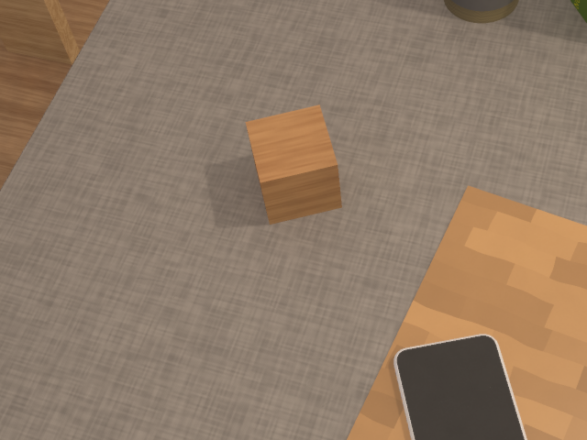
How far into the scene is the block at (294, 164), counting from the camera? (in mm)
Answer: 712mm
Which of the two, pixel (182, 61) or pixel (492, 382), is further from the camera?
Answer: pixel (182, 61)
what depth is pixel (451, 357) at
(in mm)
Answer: 671mm
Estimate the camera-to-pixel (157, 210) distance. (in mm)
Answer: 774mm
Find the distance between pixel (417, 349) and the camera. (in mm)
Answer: 677mm
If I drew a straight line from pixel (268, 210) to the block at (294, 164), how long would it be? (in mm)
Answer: 48mm
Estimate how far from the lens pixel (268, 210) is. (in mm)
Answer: 739mm
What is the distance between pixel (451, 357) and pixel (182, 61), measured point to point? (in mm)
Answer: 367mm
